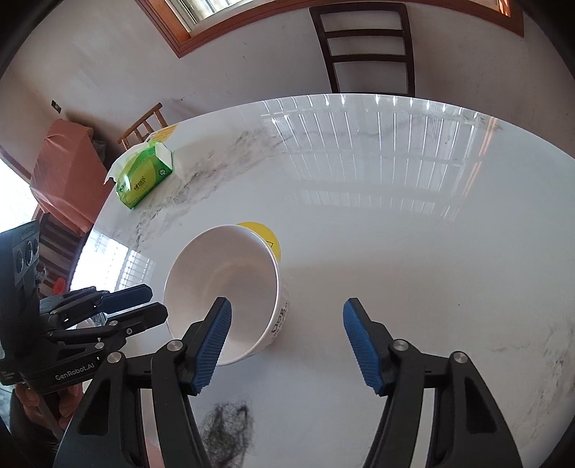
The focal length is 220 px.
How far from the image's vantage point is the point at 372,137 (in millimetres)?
251

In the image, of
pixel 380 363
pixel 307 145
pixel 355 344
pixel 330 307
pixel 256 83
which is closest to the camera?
pixel 380 363

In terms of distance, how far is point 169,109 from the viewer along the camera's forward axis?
109.1cm

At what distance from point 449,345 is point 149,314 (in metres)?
0.247

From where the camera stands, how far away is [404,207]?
0.200 m

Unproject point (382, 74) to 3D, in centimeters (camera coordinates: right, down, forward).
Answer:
(37.6, -66.3, 61.4)

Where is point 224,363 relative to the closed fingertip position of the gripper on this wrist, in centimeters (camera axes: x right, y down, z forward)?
(-4.4, 4.7, 0.5)

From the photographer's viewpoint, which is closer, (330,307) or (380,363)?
(380,363)

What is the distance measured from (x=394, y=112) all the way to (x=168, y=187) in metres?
0.409

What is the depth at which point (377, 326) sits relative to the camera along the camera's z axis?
86mm

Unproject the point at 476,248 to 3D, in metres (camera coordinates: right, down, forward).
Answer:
(0.184, 0.004, 0.155)

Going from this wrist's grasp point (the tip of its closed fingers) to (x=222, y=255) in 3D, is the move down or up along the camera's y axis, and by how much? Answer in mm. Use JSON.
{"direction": "up", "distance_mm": 27}

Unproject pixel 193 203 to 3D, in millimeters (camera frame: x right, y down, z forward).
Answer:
(-142, -63, 314)

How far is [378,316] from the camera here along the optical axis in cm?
16.9

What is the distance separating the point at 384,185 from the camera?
217 mm

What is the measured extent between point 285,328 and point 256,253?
0.074m

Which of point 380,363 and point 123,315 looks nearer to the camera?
point 380,363

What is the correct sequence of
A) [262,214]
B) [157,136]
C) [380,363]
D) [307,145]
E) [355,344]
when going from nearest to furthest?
[380,363] < [355,344] < [262,214] < [307,145] < [157,136]

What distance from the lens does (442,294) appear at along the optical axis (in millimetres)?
155

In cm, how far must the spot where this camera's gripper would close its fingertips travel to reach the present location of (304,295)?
7.3

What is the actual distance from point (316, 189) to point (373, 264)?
10.7 cm

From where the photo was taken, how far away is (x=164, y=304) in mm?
171

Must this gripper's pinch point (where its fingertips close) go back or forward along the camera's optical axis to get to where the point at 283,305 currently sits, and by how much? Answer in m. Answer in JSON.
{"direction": "forward", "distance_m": 0.023}

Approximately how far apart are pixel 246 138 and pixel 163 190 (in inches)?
7.42

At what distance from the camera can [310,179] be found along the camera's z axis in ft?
0.835

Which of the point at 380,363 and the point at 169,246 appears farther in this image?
the point at 169,246

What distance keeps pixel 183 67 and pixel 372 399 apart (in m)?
1.368
